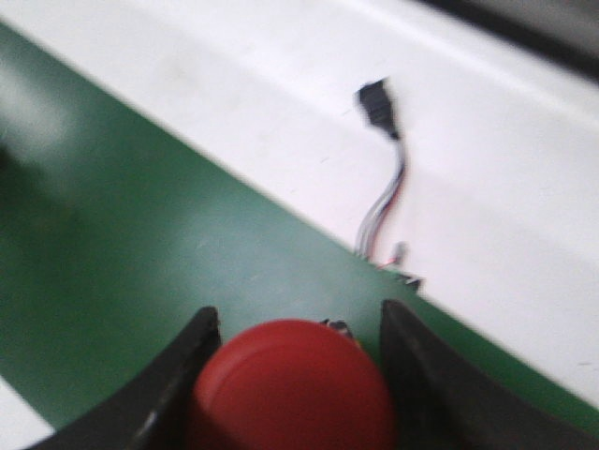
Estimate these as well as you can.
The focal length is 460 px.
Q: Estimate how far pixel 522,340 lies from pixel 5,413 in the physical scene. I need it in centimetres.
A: 31.9cm
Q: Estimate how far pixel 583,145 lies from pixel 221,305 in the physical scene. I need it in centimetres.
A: 22.8cm
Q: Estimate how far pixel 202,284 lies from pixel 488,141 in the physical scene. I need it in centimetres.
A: 19.1cm
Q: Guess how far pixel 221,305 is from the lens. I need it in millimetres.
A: 218mm
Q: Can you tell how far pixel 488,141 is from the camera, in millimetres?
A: 284mm
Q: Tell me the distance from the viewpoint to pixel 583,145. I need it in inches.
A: 10.8in
